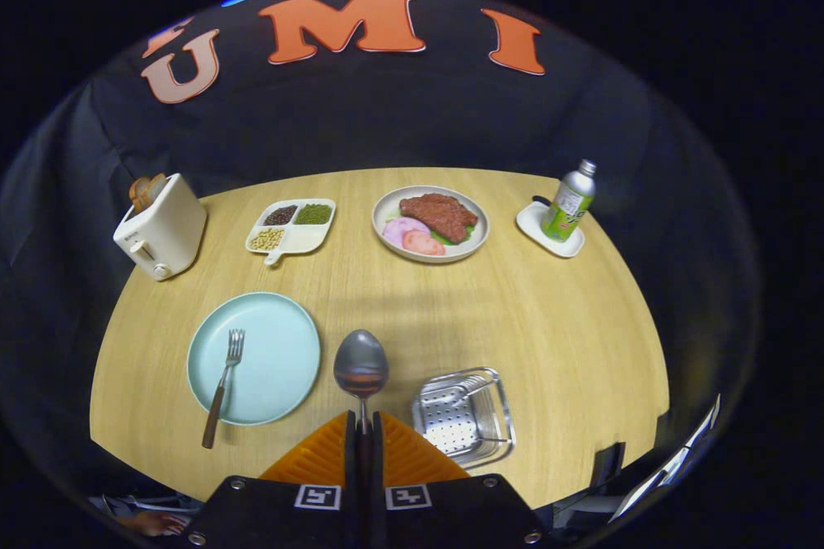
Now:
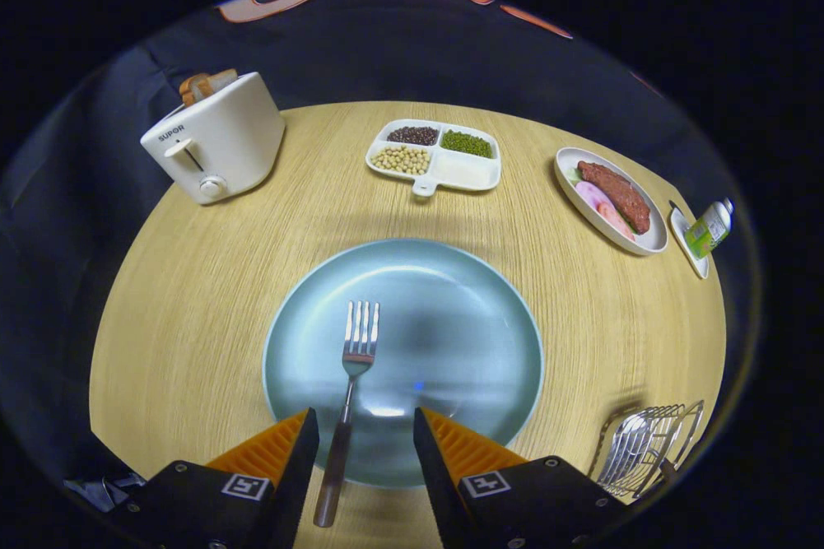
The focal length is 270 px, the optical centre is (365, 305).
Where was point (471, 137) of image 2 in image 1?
[318, 207]
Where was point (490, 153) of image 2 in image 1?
[326, 218]
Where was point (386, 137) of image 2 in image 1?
[263, 221]
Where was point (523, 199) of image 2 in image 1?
[344, 248]
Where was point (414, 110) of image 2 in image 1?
[293, 187]
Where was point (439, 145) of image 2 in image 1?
[292, 221]
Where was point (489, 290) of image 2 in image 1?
[296, 316]
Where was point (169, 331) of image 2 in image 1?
[144, 360]
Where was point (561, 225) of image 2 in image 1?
[370, 260]
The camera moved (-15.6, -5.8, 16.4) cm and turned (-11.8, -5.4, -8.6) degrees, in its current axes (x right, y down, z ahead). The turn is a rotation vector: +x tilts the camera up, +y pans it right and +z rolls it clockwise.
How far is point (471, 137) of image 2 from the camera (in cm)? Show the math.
In image 1: (318, 207)
Lens distortion: too large to triangulate
Estimated depth ≈ 28.8 cm
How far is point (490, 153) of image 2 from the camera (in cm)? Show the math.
In image 1: (326, 218)
Lens distortion: too large to triangulate
Estimated depth ≈ 27.0 cm
